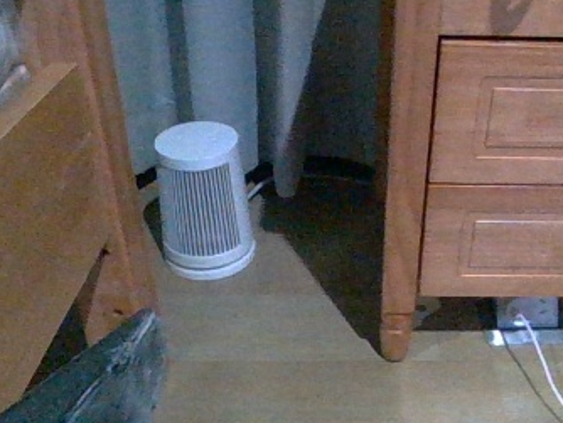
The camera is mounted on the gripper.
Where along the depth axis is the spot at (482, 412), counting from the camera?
73.0 cm
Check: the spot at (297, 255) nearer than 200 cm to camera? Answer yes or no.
Yes
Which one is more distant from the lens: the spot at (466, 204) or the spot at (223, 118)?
The spot at (223, 118)
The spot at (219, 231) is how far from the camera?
94.0 cm
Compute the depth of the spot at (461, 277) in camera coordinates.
72.8 cm
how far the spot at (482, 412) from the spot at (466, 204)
23.9 cm
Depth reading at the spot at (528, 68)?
58.8 cm
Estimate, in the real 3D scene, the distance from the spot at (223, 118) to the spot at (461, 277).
46.1 cm
